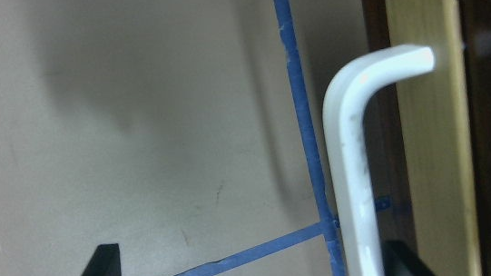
offset to the white hooked rod at (358, 152), gripper frame ... 0.048 m right, then 0.034 m up, then 0.020 m forward
